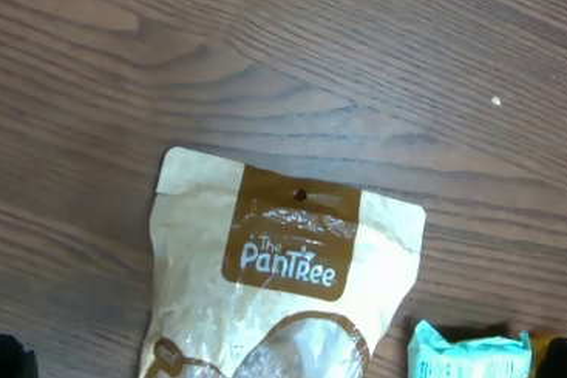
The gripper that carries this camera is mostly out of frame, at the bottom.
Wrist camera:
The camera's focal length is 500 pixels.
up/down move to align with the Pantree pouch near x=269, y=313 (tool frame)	105 millimeters down
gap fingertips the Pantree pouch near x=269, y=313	174 millimeters
